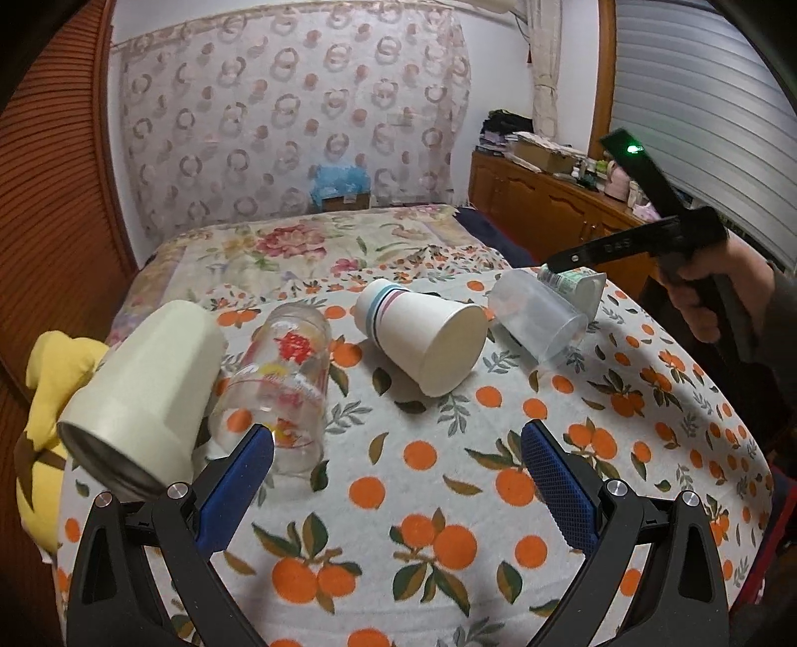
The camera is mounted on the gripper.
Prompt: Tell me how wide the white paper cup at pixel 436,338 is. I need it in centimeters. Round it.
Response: about 5 centimeters

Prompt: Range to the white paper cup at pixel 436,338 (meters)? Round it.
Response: about 0.18 meters

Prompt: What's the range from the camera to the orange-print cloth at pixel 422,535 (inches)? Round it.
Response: about 6 inches

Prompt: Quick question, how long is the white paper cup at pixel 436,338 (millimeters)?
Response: about 98 millimeters

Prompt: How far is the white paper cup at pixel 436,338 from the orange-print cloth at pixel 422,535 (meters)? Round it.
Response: about 0.12 meters

